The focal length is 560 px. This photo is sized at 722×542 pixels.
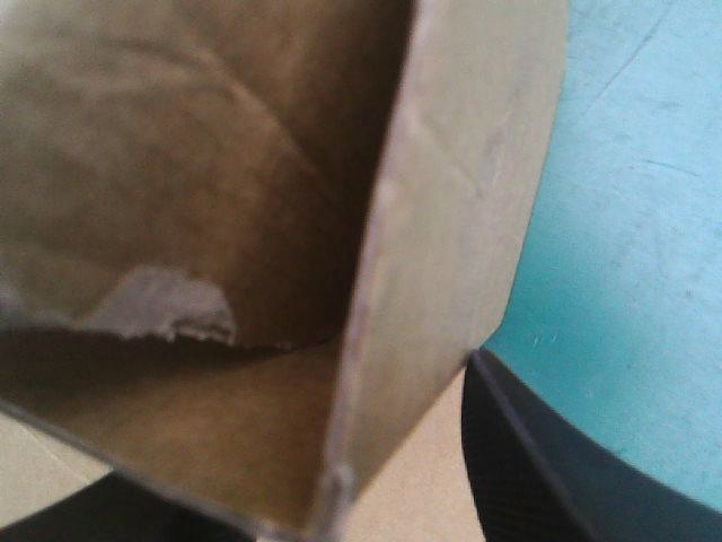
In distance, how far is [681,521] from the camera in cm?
6.2

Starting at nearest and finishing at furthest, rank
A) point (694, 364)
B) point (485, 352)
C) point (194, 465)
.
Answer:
point (194, 465), point (485, 352), point (694, 364)

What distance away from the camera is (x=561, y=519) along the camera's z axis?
6.7cm

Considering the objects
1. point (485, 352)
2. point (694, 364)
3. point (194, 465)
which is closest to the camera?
point (194, 465)

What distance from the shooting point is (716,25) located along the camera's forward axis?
19.6 cm

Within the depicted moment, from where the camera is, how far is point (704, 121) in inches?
7.77

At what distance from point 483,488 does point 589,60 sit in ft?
0.550

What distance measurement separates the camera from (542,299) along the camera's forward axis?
0.214 meters

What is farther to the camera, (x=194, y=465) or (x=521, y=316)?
(x=521, y=316)

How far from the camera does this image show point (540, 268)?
21.4cm

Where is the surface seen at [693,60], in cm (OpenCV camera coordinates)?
(11.8, -6.5, 19.9)

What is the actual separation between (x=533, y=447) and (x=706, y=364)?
0.493ft

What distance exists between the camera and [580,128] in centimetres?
21.1

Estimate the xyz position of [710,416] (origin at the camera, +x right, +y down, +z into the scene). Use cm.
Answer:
(12.2, 6.0, 19.6)

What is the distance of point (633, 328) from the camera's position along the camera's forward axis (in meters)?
0.203

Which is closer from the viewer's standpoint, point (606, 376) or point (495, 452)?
point (495, 452)

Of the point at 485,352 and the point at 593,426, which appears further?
the point at 593,426

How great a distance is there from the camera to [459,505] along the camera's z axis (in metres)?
0.222

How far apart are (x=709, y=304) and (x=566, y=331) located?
0.048 meters

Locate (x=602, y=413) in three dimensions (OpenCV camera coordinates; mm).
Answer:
(89, 62, 207)

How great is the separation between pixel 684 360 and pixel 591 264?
0.147ft

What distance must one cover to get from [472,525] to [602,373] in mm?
79
